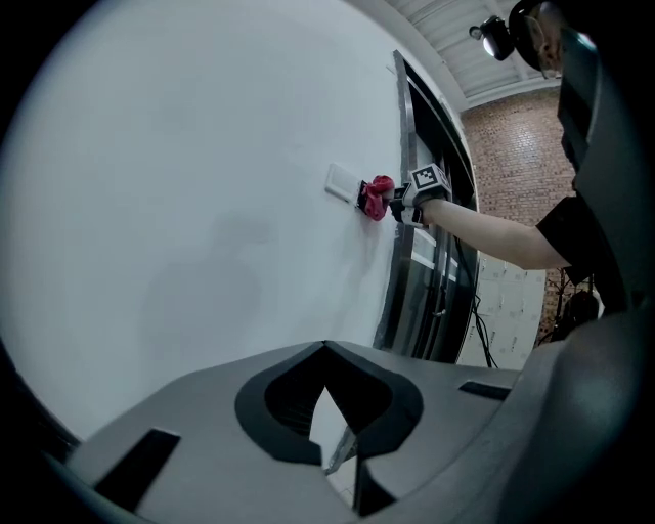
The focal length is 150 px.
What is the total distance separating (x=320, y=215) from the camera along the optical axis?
35.8 centimetres

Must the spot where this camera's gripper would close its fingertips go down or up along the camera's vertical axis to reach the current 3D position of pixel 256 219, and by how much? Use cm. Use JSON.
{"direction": "up", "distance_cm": 12.7}

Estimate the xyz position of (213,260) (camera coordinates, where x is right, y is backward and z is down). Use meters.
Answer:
(-0.210, -0.241, 0.006)

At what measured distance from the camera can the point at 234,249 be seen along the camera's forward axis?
0.26m

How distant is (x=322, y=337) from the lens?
367 millimetres

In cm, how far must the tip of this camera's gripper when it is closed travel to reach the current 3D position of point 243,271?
23.7

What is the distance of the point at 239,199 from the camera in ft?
0.86

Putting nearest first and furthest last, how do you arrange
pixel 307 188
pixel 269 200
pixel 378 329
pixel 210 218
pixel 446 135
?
1. pixel 210 218
2. pixel 269 200
3. pixel 307 188
4. pixel 378 329
5. pixel 446 135

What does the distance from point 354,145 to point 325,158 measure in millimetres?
134

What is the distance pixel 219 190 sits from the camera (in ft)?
0.79

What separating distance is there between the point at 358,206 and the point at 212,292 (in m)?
0.40

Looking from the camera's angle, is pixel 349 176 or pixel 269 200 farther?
pixel 349 176

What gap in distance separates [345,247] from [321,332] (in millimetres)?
226

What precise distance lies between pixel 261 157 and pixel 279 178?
62 mm

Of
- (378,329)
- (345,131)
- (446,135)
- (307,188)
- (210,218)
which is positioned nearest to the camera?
(210,218)

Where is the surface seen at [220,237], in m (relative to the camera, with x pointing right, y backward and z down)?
(-0.199, -0.247, -0.035)

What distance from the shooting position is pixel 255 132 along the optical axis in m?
0.26

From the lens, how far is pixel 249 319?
27.6 cm

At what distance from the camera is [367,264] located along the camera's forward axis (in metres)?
0.44

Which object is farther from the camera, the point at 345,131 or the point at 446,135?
the point at 446,135

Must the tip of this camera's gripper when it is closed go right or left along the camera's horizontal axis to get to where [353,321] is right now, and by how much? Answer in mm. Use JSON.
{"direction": "right", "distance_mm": 62}

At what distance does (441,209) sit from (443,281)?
3.889 ft

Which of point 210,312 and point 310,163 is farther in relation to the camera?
point 310,163

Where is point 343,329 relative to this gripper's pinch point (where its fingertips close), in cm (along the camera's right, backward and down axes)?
(3.1, -29.2, 14.5)

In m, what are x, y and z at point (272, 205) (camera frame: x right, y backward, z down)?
(-0.116, -0.297, -0.107)

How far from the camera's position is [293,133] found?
310 mm

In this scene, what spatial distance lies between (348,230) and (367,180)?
18.6 cm
